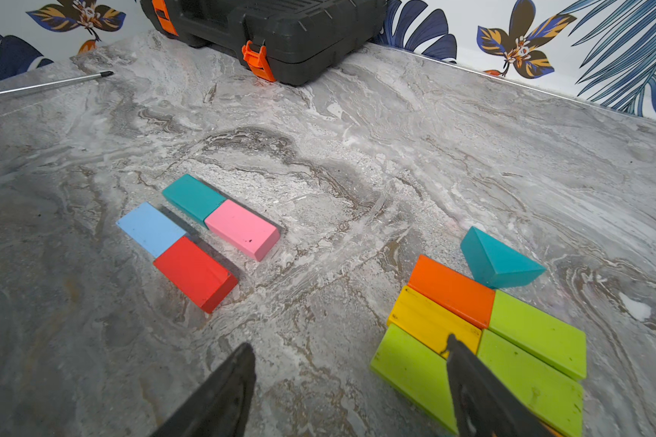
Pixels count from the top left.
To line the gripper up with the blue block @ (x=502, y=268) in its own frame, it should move 110 millimeters right and 32 millimeters down.
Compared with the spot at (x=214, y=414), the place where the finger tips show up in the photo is higher.
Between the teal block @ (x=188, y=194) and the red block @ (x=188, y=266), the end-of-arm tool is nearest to the red block.
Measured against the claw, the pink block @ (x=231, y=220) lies left.
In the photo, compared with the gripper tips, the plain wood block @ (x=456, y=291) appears higher.
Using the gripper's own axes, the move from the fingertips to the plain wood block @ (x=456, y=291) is 77 millimeters right, 48 millimeters down and 84 millimeters forward.
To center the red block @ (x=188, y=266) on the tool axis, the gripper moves 129 millimeters left and 36 millimeters down.
